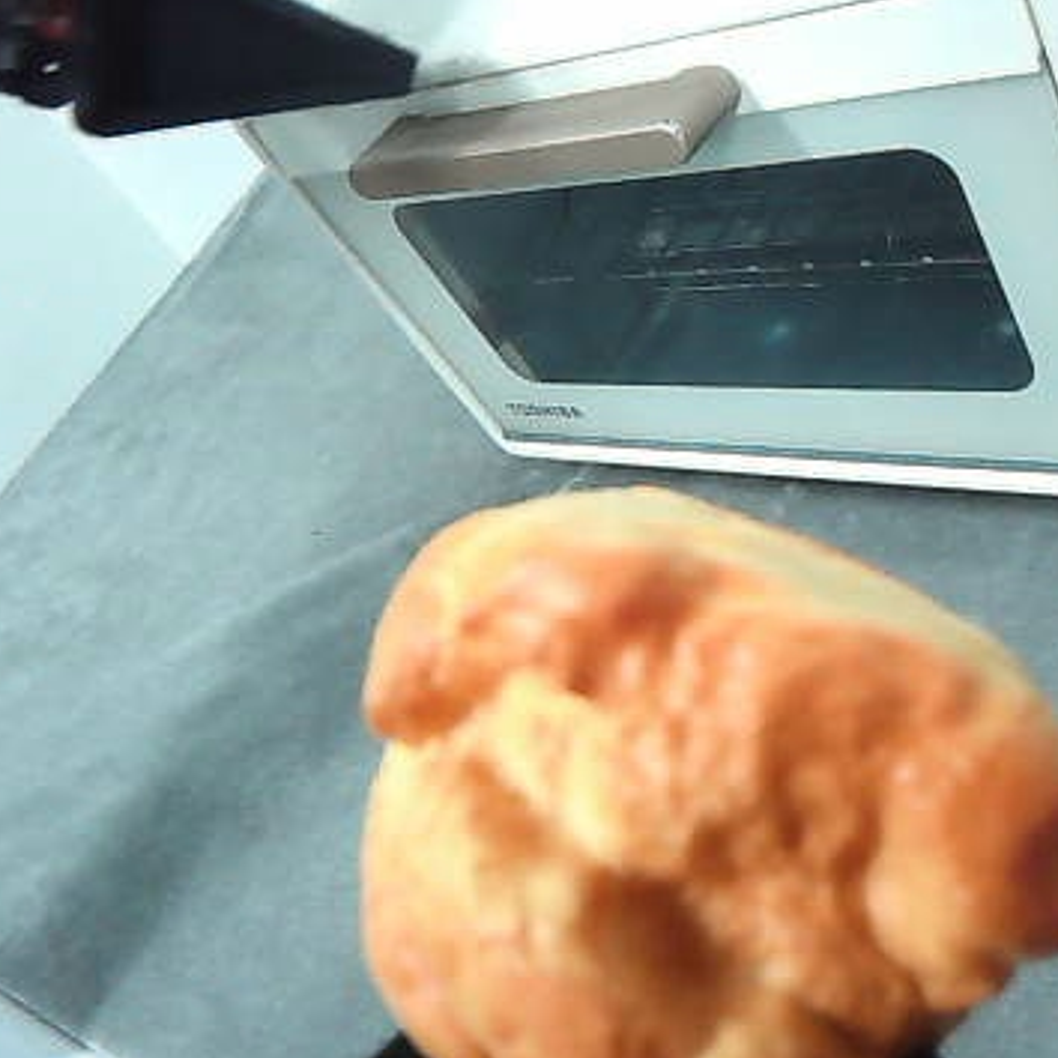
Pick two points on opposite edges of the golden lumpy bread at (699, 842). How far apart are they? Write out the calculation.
Physical size: about 4.5 cm
Edges: (382, 622), (951, 1017)
Size in pixels = sqrt((951 - 382)^2 + (1017 - 622)^2) = 693 px
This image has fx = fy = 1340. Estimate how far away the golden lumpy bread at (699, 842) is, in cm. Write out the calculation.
Distance = focal length * physical size / size in pixels = 1340 * 4.5 / 693 = 8.7 cm
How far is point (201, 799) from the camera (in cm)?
59.8
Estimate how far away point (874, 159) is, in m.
0.353
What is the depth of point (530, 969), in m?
0.080
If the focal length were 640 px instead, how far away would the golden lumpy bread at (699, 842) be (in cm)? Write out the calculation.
Distance = focal length * physical size / size in pixels = 640 * 4.5 / 693 = 4.2 cm
